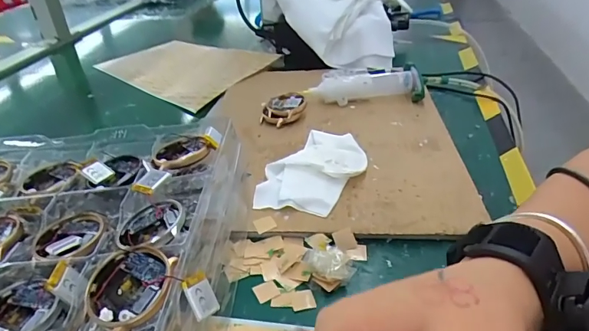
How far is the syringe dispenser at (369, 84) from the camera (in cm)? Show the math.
Edge pixels: (299, 92), (424, 87)
Actual size ≈ 14.8 cm
Size in the image = √((424 - 299)² + (92 - 87)²) = 125 px
Focal length ≈ 430 px
Distance = focal length · actual size / size in the image = 430 · 14.8 / 125 = 50.9 cm
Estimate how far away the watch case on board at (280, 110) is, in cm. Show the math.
Edge pixels: (260, 119), (306, 102)
Actual size ≈ 5.5 cm
Size in the image = √((306 - 260)² + (119 - 102)²) = 49 px
Distance = focal length · actual size / size in the image = 430 · 5.5 / 49 = 48.3 cm
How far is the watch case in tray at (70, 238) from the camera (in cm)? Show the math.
Edge pixels: (35, 238), (106, 231)
Actual size ≈ 4.7 cm
Size in the image = √((106 - 35)² + (238 - 231)²) = 71 px
Distance = focal length · actual size / size in the image = 430 · 4.7 / 71 = 28.5 cm
